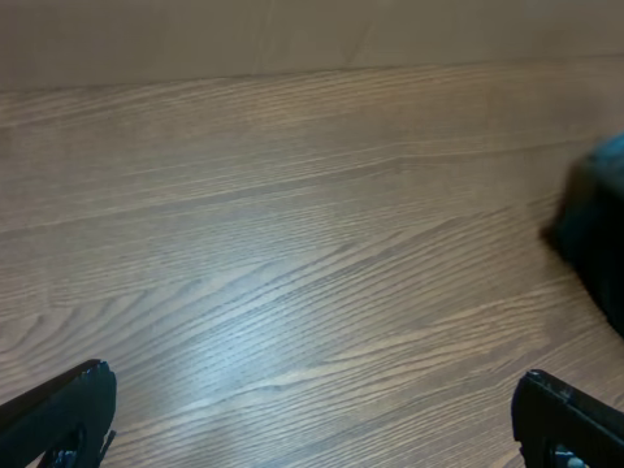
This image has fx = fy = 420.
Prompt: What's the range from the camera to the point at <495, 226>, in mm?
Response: approximately 591 mm

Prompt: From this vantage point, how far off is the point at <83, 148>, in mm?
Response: approximately 468 mm

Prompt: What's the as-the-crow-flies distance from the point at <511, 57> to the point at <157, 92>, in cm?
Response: approximately 59.5 cm

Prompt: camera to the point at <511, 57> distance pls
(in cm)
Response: approximately 73.1 cm

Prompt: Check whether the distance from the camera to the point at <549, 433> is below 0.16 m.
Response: yes

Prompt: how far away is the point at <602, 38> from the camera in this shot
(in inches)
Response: approximately 30.2 in

